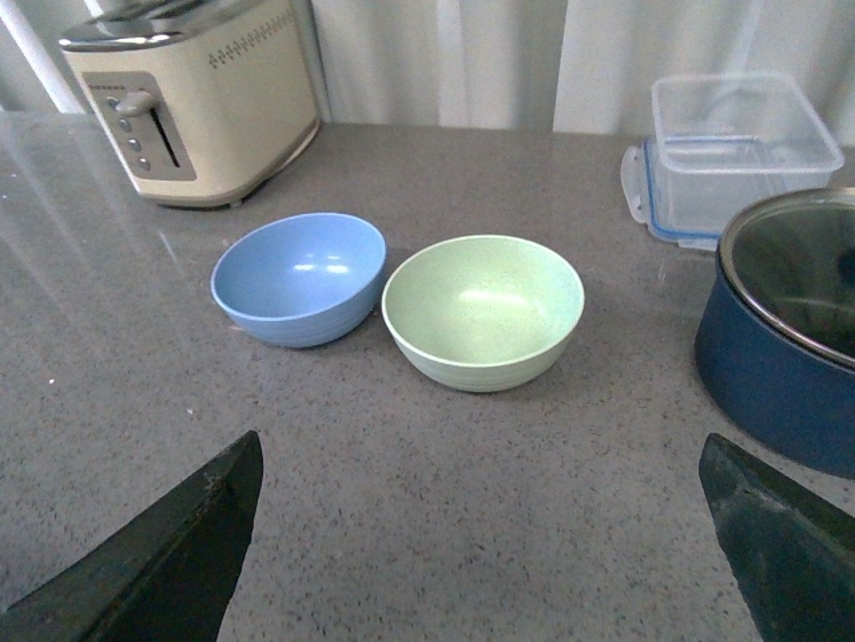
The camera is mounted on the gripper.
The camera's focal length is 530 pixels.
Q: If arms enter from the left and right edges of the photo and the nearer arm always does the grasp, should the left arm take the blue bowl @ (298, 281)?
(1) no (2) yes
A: 2
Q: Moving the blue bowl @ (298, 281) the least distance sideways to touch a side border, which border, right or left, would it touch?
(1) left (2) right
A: 1
